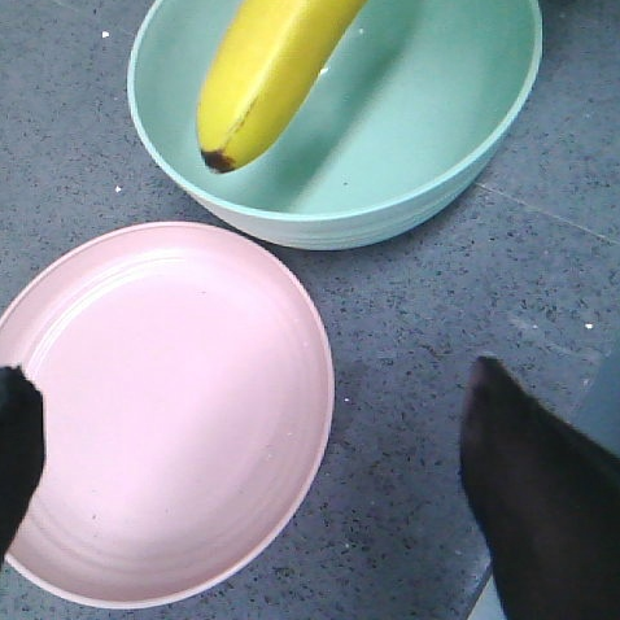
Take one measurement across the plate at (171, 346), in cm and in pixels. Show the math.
Actual span: about 19.5 cm
Opposite edges: (123, 228), (195, 592)
Span in the image = sqrt((195 - 123)^2 + (592 - 228)^2) = 371 px
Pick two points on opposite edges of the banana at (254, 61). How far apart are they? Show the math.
Actual span: about 4.1 cm
Opposite edges: (221, 41), (306, 94)
Span in the image = sqrt((306 - 221)^2 + (94 - 41)^2) = 100 px
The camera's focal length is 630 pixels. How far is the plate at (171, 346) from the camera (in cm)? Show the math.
Distance = focal length * actual span / span in the image = 630 * 19.5 / 371 = 33.1 cm
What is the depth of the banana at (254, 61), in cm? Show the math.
Distance = focal length * actual span / span in the image = 630 * 4.1 / 100 = 25.8 cm
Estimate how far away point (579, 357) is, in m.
0.313
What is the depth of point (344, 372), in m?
0.332
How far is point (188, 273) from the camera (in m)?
0.371
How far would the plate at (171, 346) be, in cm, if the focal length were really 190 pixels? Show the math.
Distance = focal length * actual span / span in the image = 190 * 19.5 / 371 = 10.0 cm
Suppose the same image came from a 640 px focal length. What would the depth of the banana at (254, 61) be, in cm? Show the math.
Distance = focal length * actual span / span in the image = 640 * 4.1 / 100 = 26.2 cm
